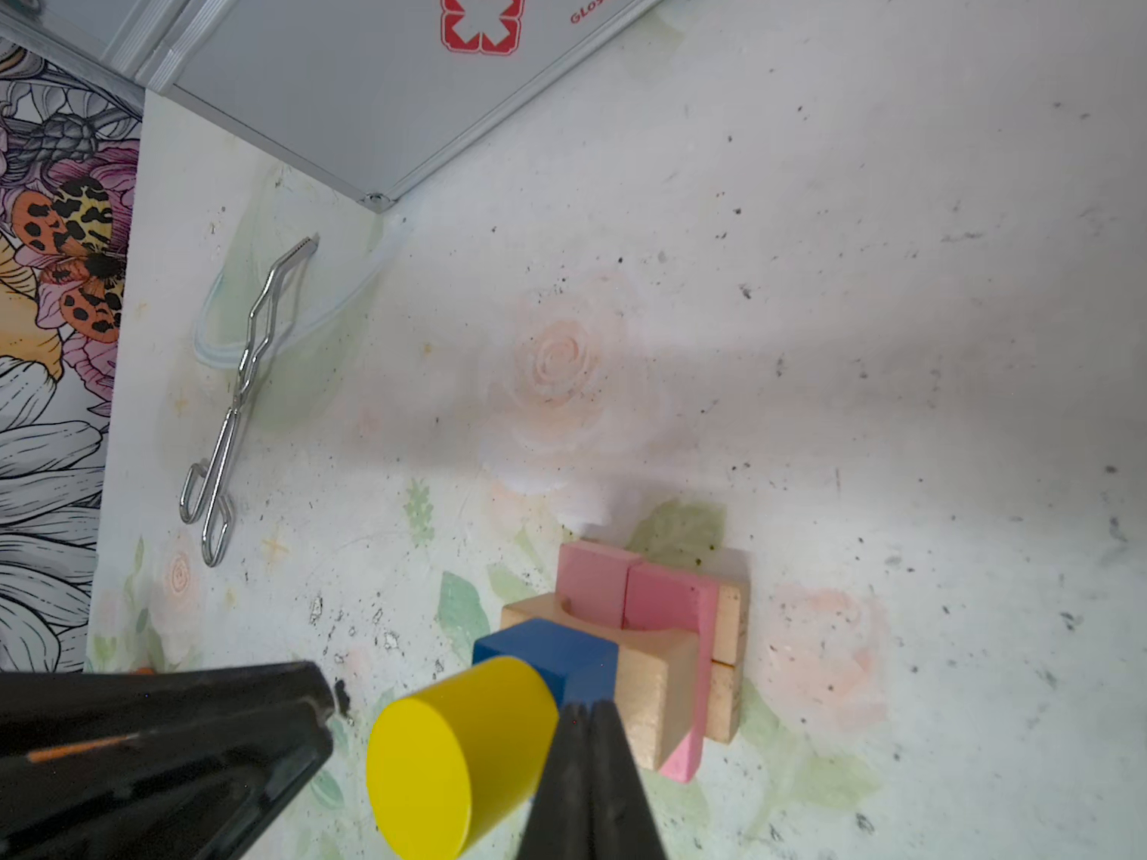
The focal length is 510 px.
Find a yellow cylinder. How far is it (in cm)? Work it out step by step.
Location: (462, 739)
Edges: (409, 696), (508, 812)
Span in the image = sqrt((508 - 409)^2 + (812 - 696)^2) = 153 px
Real span ≈ 2.9 cm
Depth = focal length * real span / span in the image = 510 * 2.9 / 153 = 9.7 cm
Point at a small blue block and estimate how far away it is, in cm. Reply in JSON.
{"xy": [573, 660], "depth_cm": 12.9}
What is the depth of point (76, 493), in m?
0.52
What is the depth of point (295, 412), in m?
0.34
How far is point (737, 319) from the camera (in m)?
0.20
